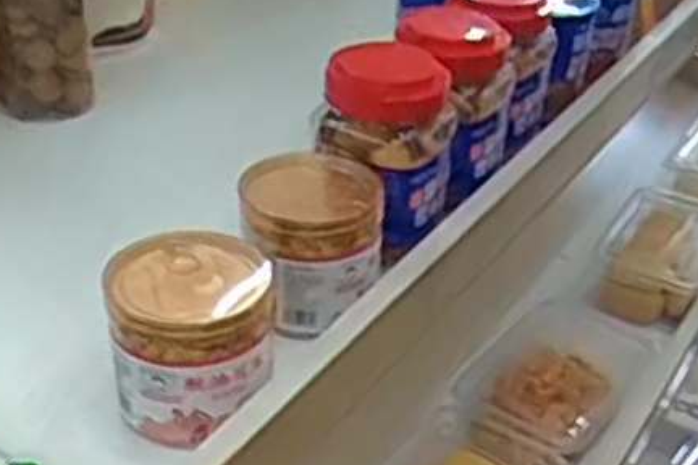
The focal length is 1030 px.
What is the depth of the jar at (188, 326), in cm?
63.3
